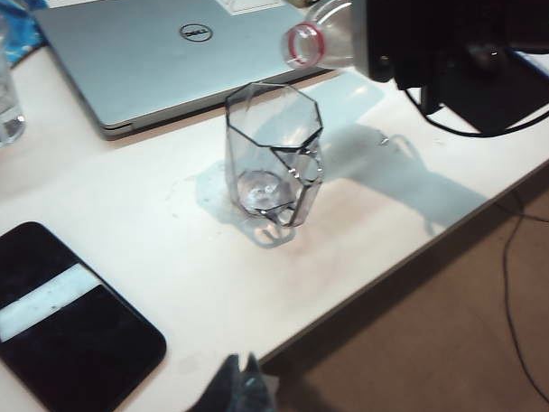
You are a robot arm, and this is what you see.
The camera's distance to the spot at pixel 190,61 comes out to 0.48 m.
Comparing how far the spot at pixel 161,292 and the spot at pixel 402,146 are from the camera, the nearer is the spot at pixel 161,292.
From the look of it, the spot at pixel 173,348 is 0.31 m from the camera.
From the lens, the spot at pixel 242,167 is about 0.33 m away.
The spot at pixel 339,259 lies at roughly 0.37 m from the camera.
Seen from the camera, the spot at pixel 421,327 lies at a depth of 1.20 m.
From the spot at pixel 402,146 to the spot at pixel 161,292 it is 0.31 m.
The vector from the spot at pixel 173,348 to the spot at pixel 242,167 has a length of 0.15 m.
